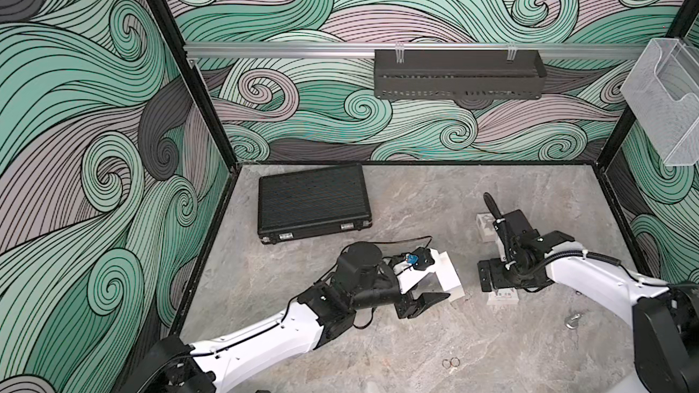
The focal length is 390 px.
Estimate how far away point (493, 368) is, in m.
0.840
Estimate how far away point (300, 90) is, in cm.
107.8
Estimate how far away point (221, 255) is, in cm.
102.7
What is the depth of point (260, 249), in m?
1.034
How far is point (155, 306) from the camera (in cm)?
90.1
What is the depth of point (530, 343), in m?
0.876
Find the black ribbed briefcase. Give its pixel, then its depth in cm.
(303, 204), 104.8 cm
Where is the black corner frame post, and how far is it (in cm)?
(199, 87), 104.3 cm
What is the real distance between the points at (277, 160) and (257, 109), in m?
0.191
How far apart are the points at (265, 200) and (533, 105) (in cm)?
80.4
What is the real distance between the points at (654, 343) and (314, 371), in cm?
64.8
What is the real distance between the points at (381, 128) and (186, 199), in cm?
57.4
